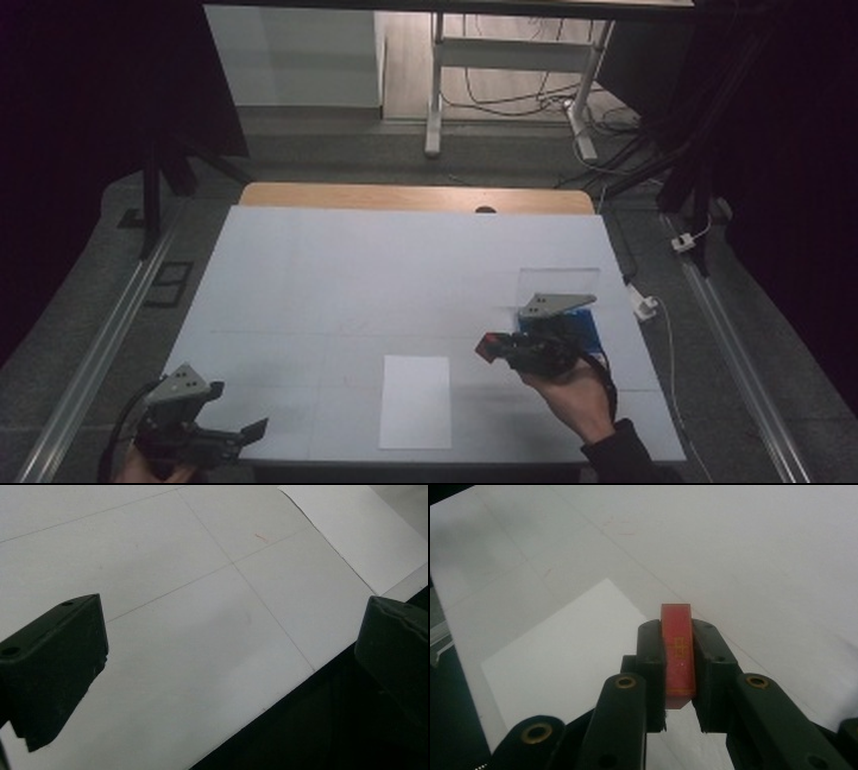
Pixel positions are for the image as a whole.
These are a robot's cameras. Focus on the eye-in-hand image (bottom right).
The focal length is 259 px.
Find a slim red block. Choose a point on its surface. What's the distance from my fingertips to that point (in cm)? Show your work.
Where the fingertips would meet: at (672, 641), depth ≈ 11.2 cm
Slim red block: at (677, 655), depth ≈ 9.0 cm
Ahead = object depth − fingertip depth = 9.0 − 11.2 = -2.2 cm
Right of the fingertips ≈ 0.0 cm
Down from the fingertips ≈ 0.3 cm
Straight-line distance = √(ahead² + right² + down²) = √((-2.2)² + 0.0² + 0.3²) = 2.2 cm
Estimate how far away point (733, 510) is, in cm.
29.7
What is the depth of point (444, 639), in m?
1.065
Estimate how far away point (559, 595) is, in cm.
27.1
